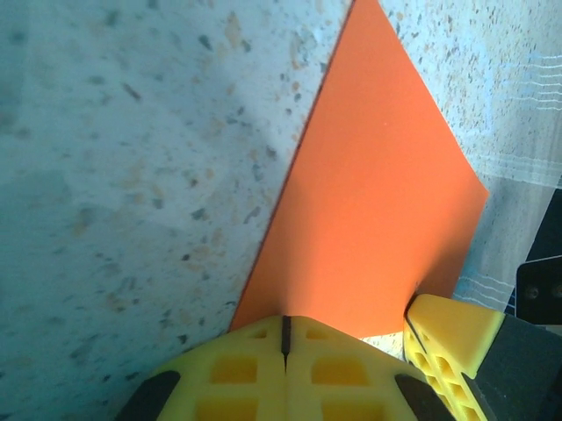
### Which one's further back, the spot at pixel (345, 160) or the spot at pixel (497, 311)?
the spot at pixel (497, 311)

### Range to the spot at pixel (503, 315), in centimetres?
15.6 cm

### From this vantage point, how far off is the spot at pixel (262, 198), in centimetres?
7.6 cm

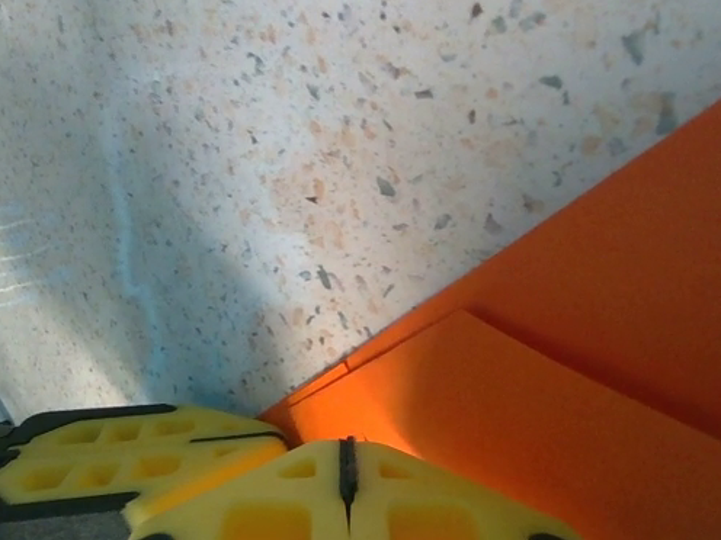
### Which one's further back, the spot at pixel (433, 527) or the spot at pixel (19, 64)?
the spot at pixel (19, 64)

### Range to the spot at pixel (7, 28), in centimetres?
21.6 cm

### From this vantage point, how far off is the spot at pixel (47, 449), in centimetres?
13.2 cm

